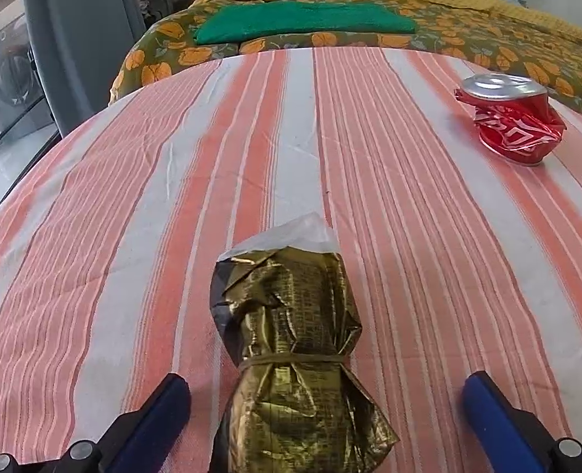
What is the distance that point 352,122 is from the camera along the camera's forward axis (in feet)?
0.769

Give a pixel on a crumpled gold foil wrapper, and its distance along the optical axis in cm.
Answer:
(290, 376), 8.2 cm

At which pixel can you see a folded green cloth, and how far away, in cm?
(301, 20), 47.3 cm

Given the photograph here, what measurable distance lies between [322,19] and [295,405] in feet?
1.872

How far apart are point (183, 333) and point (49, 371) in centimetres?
7.2

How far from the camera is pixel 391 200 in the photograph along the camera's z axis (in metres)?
0.171

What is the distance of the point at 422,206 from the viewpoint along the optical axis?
6.60 inches

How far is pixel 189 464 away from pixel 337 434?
5.5 cm

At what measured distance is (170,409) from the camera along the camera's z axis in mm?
91

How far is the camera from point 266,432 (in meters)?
0.073

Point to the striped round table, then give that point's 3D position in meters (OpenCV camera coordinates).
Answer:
[108,227], at (-0.106, -0.009, 0.177)

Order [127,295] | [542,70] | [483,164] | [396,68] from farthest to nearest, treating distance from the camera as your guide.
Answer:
[542,70]
[396,68]
[483,164]
[127,295]

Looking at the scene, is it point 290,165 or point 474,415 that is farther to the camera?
point 290,165

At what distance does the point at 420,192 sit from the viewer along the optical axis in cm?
17.5

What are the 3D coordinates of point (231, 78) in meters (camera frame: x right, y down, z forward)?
(-0.065, -0.166, 0.323)

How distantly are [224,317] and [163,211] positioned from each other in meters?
0.106

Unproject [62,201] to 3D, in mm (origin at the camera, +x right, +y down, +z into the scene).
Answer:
(-166, -32, 205)

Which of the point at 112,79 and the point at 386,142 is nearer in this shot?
the point at 386,142

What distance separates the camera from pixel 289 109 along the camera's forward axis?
0.254m

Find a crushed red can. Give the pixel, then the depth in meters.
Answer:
(517, 125), 0.191 meters

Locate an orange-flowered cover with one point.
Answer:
[577, 62]

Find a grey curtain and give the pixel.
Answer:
(75, 12)

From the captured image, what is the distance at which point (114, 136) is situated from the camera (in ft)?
0.856
